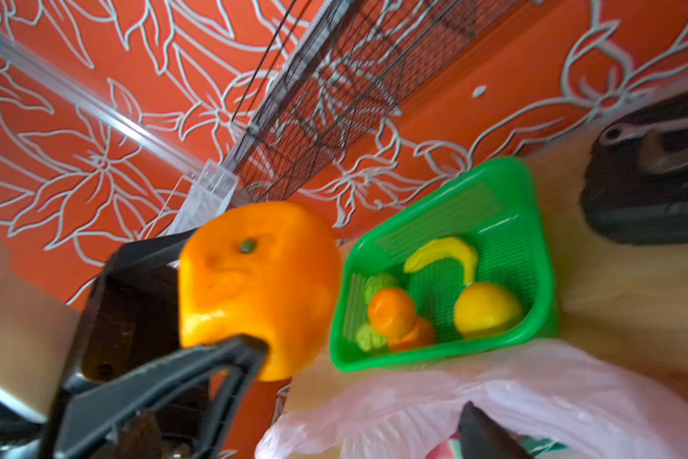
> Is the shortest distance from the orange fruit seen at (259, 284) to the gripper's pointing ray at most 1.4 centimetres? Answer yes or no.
no
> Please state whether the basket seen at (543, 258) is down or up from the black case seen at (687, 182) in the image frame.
down
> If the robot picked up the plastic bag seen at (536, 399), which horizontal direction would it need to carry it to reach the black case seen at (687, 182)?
right
